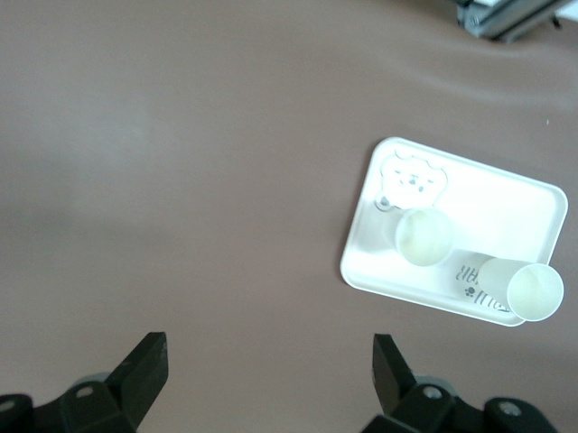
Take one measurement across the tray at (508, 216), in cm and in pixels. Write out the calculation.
Actual span: about 22.2 cm
Opposite edges: (431, 306), (476, 162)
Span in the image = sqrt((476 - 431)^2 + (306 - 162)^2) = 151 px
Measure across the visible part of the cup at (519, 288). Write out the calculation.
Actual span: about 7.2 cm
Opposite edges: (516, 315), (523, 261)
Span in the image = sqrt((523 - 516)^2 + (315 - 261)^2) = 54 px
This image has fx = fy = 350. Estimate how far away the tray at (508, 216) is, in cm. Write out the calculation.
Distance from the camera = focal length * actual span / span in the image = 350 * 22.2 / 151 = 51.5 cm
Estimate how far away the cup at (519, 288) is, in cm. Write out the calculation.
Distance from the camera = focal length * actual span / span in the image = 350 * 7.2 / 54 = 46.7 cm
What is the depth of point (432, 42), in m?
0.487
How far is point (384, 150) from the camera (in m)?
0.495
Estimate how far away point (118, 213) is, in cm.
47.8
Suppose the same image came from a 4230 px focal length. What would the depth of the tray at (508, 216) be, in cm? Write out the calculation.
Distance from the camera = focal length * actual span / span in the image = 4230 * 22.2 / 151 = 621.9 cm
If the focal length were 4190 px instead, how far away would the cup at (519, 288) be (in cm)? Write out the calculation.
Distance from the camera = focal length * actual span / span in the image = 4190 * 7.2 / 54 = 558.7 cm
